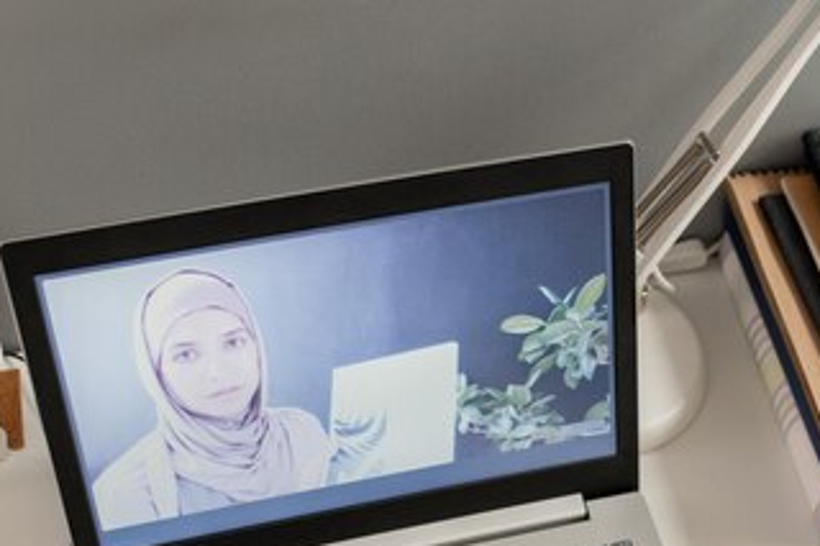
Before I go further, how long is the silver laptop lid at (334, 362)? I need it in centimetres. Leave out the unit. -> 34
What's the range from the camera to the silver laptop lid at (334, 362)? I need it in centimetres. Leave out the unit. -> 125
